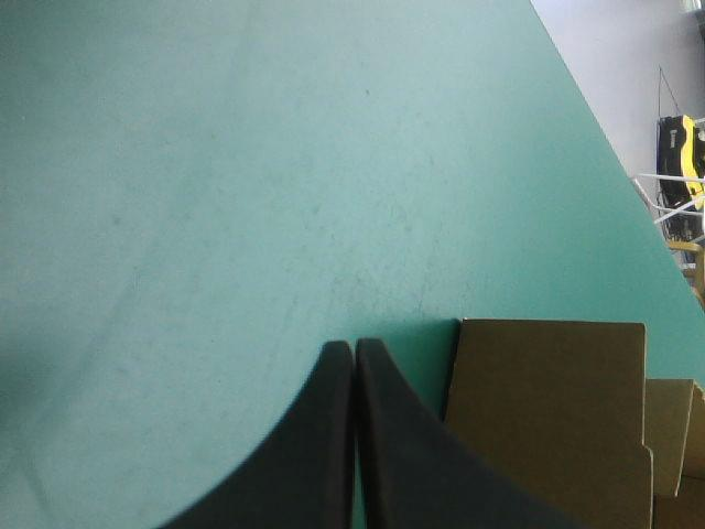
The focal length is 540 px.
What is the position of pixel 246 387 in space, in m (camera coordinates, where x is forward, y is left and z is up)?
(0.220, 0.041, -0.060)

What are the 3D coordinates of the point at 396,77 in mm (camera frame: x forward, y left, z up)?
(332, -29, 97)

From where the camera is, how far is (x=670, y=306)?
73.6 centimetres

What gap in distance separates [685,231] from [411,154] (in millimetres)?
3661

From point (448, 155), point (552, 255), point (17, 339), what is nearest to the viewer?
point (17, 339)

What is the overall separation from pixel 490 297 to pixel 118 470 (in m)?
0.268

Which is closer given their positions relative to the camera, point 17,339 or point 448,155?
point 17,339

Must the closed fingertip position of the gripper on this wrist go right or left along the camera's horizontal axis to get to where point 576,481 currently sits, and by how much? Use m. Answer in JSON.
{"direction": "right", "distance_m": 0.104}

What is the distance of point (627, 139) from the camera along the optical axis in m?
2.948

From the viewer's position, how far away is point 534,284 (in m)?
0.434

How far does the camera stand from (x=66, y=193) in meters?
0.179

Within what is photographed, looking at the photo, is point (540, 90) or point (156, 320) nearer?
point (156, 320)

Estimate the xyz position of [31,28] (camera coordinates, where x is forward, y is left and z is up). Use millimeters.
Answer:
(179, 103, 68)

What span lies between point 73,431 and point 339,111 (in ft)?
0.625

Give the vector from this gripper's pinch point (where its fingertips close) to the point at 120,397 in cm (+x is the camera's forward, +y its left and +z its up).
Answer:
(6.2, 7.7, -2.2)

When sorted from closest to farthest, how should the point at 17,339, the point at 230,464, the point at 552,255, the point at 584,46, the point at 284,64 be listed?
the point at 17,339, the point at 230,464, the point at 284,64, the point at 552,255, the point at 584,46

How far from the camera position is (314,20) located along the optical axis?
0.929 ft

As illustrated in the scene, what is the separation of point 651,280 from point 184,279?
2.135 ft

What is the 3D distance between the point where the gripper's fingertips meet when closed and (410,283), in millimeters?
195

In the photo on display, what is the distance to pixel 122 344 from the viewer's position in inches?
7.31

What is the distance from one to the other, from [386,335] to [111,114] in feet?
0.559

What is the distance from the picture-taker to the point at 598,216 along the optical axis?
22.53 inches

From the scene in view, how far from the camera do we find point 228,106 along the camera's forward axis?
0.234m

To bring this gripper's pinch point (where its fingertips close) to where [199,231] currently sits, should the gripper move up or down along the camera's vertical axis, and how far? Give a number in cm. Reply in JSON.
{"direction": "up", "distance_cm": 3.4}

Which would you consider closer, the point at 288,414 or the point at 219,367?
the point at 288,414

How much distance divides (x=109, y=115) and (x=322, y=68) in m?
0.121

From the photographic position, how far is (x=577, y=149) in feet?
1.822
